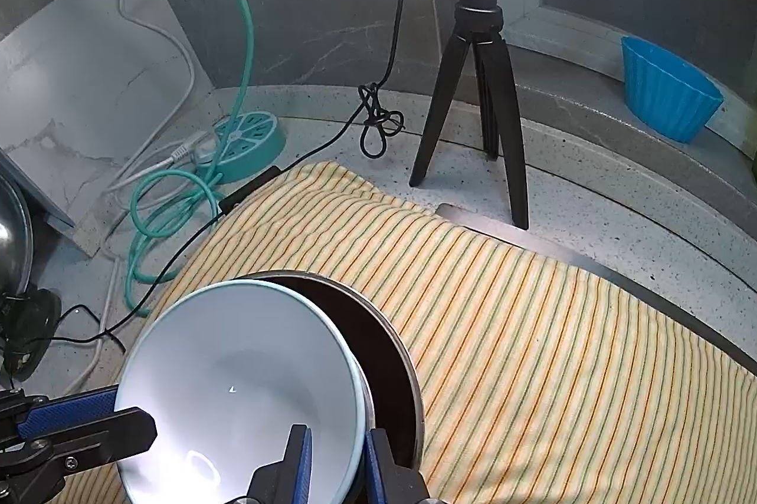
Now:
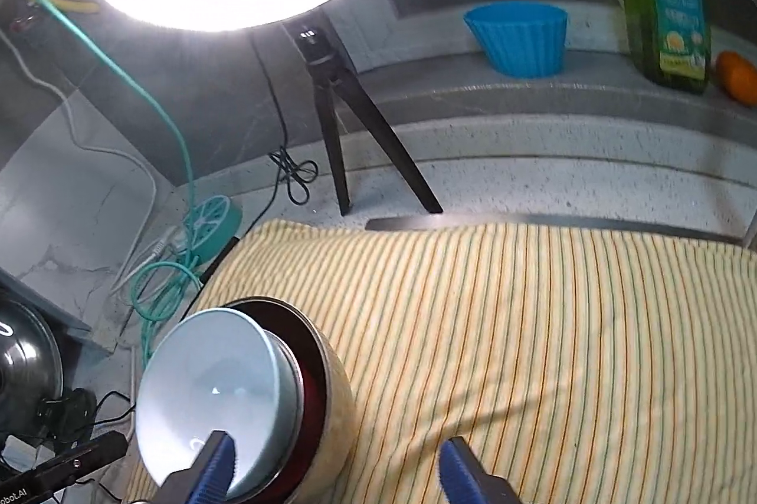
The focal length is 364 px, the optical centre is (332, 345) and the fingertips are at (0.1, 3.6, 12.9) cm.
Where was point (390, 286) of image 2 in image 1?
[467, 304]
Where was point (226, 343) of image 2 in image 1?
[277, 330]
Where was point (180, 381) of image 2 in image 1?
[196, 355]
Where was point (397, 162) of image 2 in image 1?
[510, 156]
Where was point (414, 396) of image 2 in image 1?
[469, 452]
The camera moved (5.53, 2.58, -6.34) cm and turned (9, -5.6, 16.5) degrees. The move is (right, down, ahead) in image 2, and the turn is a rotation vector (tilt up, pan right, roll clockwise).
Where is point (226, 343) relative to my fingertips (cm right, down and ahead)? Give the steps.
Same point in image 1: (277, 330)
Lens distortion: small
Without the rotation = (277, 330) rotated by (-9, 5.6, -16.5) degrees = (318, 398)
Parallax in x = 318 - 226 = 92 px
Pixels from centre = 318 - 332 = -14 px
Depth = (focal length · move right - pixels from centre · move ahead) / parallax = (364 · 5.53 - (-14) · (-6.34)) / 92 = (2012.92 - 88.76) / 92 = 1924.16 / 92 = 20.9 cm
Right of the camera ≈ -6.3 cm
Down from the camera ≈ -0.1 cm
From the fingertips = (right, down, depth) - fingertips = (-6.3, -0.1, 20.9) - (0.1, 3.6, 12.9) = (-6.4, -3.7, 8.0) cm
Between the fingers? no
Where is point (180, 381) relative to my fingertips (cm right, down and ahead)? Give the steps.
Same point in image 1: (196, 355)
Lens distortion: small
Without the rotation = (196, 355) rotated by (-9, 5.6, -16.5) degrees = (249, 444)
Parallax in x = 249 - 180 = 69 px
Pixels from centre = 249 - 332 = -83 px
Depth = (focal length · move right - pixels from centre · move ahead) / parallax = (364 · 5.53 - (-83) · (-6.34)) / 69 = (2012.92 - 526.22) / 69 = 1486.7 / 69 = 21.5 cm
Right of the camera ≈ -9.5 cm
Down from the camera ≈ 2.2 cm
From the fingertips = (right, down, depth) - fingertips = (-9.5, 2.2, 21.5) - (0.1, 3.6, 12.9) = (-9.6, -1.4, 8.6) cm
Between the fingers? no
